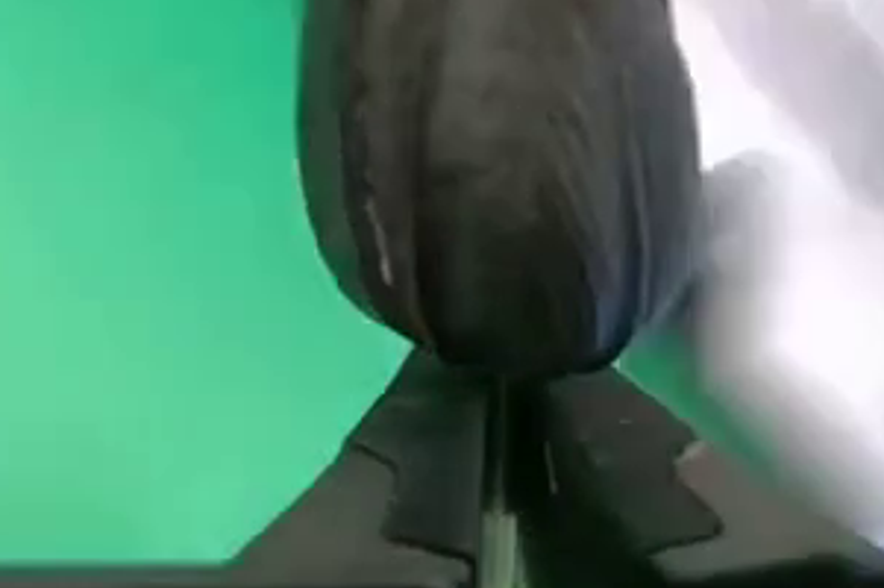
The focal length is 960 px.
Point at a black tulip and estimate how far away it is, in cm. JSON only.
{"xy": [497, 133], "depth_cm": 8.6}
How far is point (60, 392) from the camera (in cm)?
31.4
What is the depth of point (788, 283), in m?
0.482
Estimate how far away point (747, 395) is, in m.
0.434
